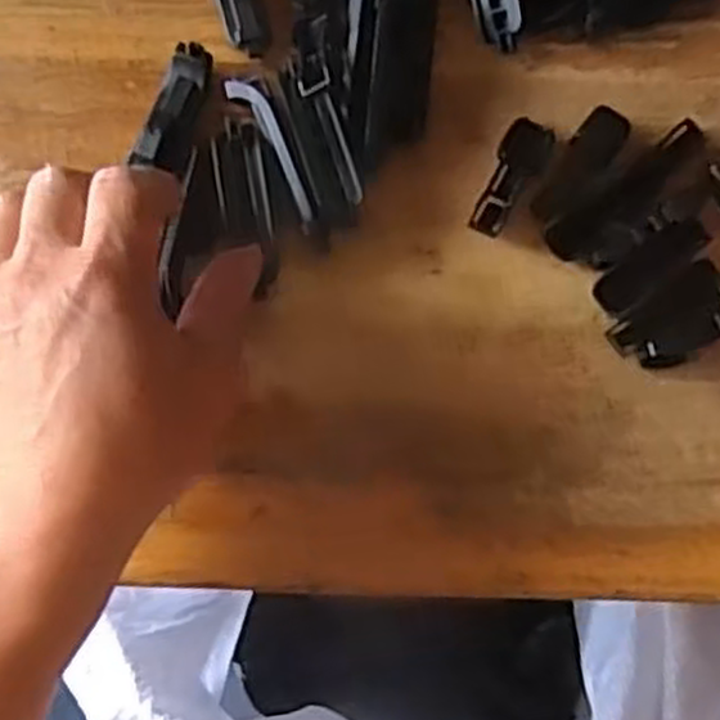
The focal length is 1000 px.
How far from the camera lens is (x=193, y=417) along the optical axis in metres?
0.313

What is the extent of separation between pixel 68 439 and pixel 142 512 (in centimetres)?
3.3

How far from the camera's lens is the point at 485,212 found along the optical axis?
0.400 m

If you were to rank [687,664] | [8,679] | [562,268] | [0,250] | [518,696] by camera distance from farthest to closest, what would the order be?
[518,696], [687,664], [562,268], [0,250], [8,679]

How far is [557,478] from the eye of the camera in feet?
1.247

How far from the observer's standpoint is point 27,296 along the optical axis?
30.0 cm

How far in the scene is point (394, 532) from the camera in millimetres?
372

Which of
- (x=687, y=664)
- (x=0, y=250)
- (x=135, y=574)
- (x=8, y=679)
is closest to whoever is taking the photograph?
(x=8, y=679)

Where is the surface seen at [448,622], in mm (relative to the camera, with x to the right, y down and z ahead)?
(62, 189, 720)

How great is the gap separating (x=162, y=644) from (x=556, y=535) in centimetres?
20.7

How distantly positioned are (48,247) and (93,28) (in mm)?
142

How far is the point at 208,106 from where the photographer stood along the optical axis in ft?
1.284

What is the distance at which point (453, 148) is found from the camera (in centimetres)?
40.8

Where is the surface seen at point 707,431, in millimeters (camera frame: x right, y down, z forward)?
(133, 27, 389)

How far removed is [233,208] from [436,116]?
0.096 meters

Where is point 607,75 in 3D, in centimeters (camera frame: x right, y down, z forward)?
(10.2, -11.8, 41.9)

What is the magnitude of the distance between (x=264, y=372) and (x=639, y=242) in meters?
0.154

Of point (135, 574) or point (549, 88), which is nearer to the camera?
point (135, 574)

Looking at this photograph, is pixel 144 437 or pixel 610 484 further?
pixel 610 484

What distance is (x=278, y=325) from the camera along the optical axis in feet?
1.268

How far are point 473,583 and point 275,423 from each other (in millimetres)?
94

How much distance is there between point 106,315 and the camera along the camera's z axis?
0.293 metres

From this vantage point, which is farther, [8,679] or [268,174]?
[268,174]
